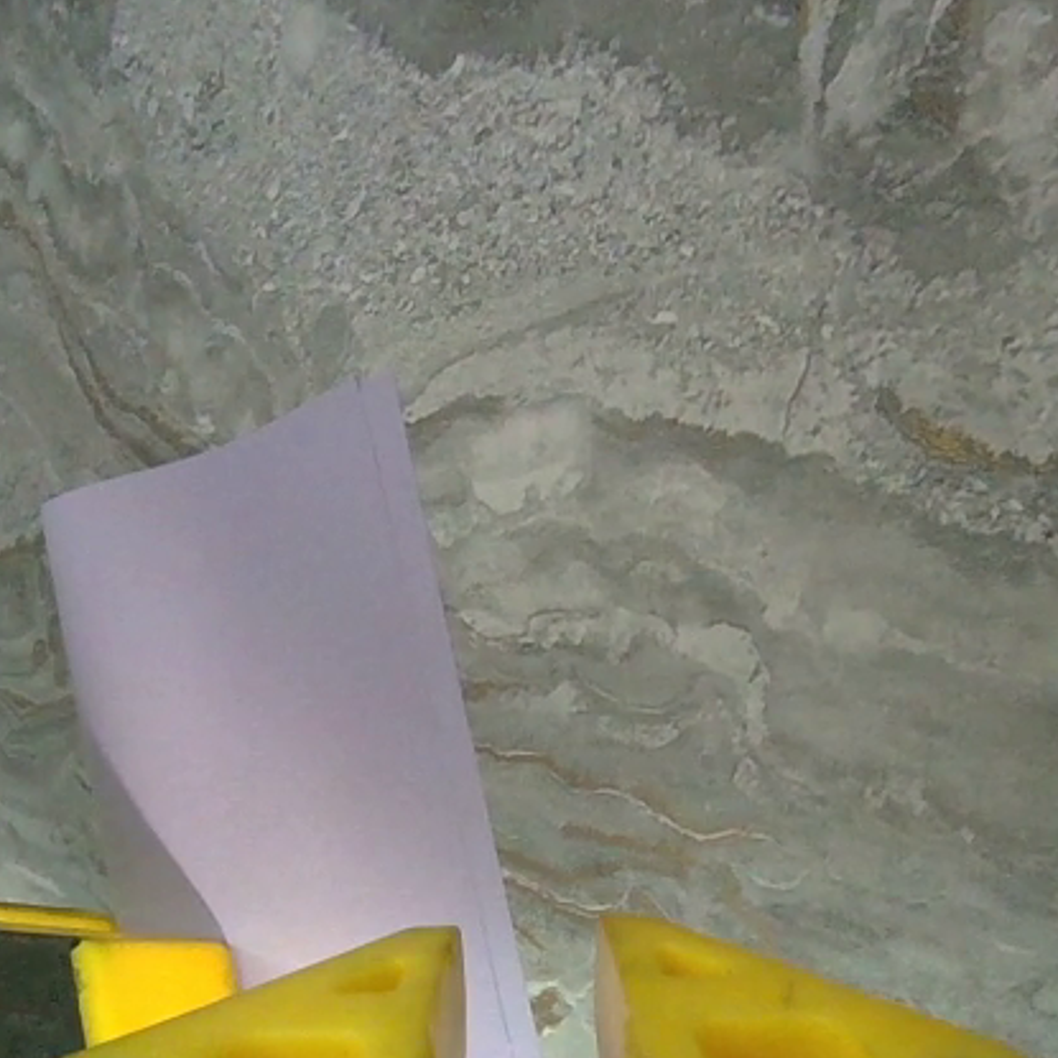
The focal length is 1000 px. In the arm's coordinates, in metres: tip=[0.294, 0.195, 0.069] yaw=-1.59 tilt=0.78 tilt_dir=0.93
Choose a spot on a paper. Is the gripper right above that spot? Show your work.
Paper: pixel (266, 674)
Going straight down, the gripper lands at: (778, 840)
Gap right in the image ≈ -0.106 m
Gap up in the image ≈ 0.017 m
Image right, in the arm's axes = (cos(yaw), sin(yaw)) = (cos(-1.59), sin(-1.59)) = (-0.019, -1.000)
Image up, in the arm's axes = (-sin(yaw), cos(yaw)) = (1.000, -0.019)
Move = gap right × image right + gap up × image up = -0.106 × (-0.019, -1.000) + 0.017 × (1.000, -0.019) = (0.019, 0.106) m
New position = tip + move = (0.294, 0.195) + (0.019, 0.106) = (0.313, 0.301) m
Distance to move = √(0.019² + 0.106²) = 0.108 m
Lined up (within 0.02 m)? 0.108 ≥ 0.02, so no
